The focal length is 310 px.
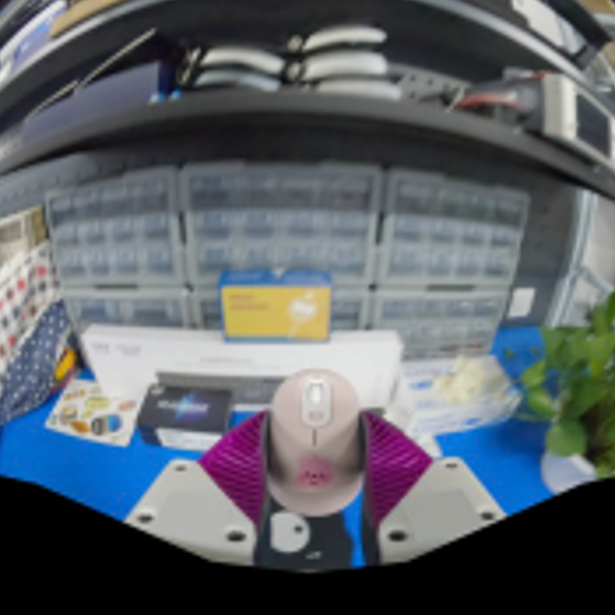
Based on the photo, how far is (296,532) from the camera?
0.308m

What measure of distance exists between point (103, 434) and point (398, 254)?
0.581 metres

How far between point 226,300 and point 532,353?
0.751m

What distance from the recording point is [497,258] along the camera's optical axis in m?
0.471

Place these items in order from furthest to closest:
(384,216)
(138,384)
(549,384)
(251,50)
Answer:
(549,384), (138,384), (384,216), (251,50)

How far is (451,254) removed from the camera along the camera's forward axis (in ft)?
1.519

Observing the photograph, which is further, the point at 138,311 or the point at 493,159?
the point at 493,159

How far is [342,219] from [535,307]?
2.334ft

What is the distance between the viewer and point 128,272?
44.9 cm

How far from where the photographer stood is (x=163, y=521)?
2.49 inches

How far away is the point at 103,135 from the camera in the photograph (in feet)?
0.827

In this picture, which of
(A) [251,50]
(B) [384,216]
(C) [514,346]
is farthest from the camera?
(C) [514,346]

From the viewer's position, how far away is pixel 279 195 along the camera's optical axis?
1.323 feet

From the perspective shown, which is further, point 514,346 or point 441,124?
point 514,346

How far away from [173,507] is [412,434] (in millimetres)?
452

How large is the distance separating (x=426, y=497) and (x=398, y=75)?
0.446 metres

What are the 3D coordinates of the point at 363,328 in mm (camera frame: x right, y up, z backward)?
(94, -36, -510)

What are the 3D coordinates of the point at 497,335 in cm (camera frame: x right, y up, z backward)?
(51.9, -8.2, -72.6)

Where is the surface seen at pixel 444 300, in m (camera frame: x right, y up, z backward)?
(0.240, 0.011, -0.503)

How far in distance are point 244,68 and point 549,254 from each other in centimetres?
85.3

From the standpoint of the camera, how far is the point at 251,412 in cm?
49.9

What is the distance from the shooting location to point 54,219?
0.390 meters

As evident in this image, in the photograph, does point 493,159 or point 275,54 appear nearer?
point 275,54
